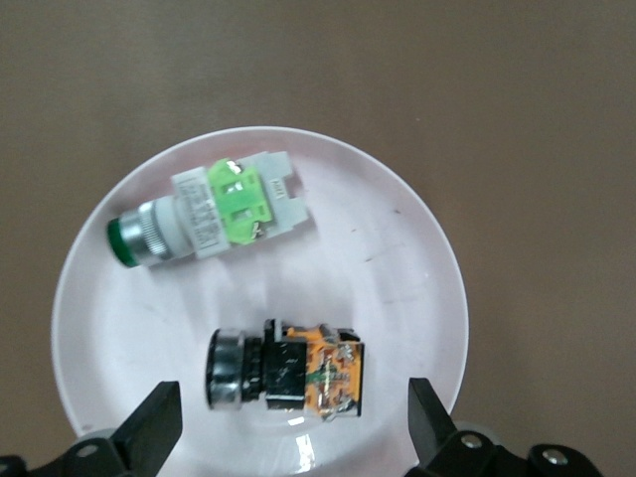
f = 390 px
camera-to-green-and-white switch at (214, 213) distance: 16 centimeters
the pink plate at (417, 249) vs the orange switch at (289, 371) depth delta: 3 centimeters
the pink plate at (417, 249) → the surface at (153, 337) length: 13 centimeters
